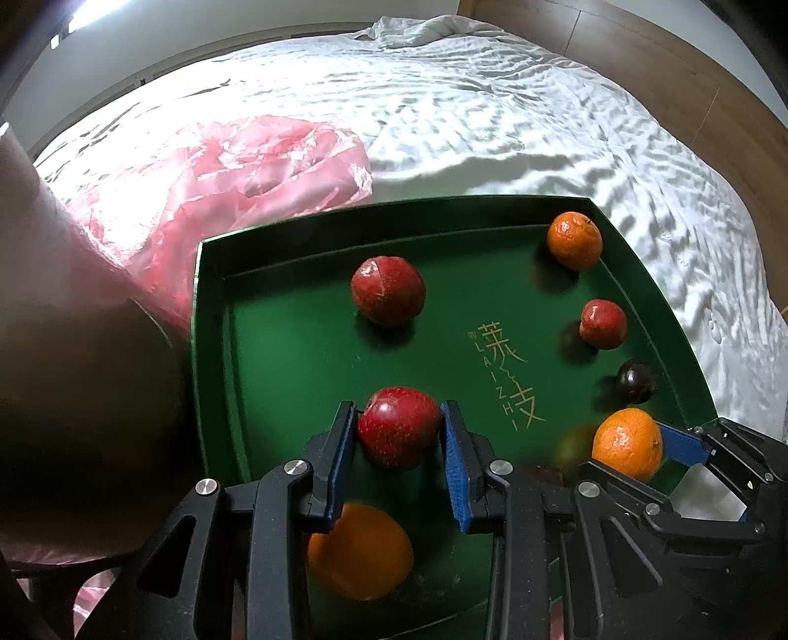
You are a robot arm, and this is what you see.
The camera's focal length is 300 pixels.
Camera distance of the green tray in cm? No need to be exact. Answer in JSON.
=> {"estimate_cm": 14}
How far should the jaws open to grab the red apple in cm? No need to be exact. Answer in JSON.
=> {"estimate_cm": 3}
Judging from the image, how far is the red apple located at (399, 427) from the green tray located at (212, 315) in cm? No need to be exact. Answer in JSON.
=> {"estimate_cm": 11}
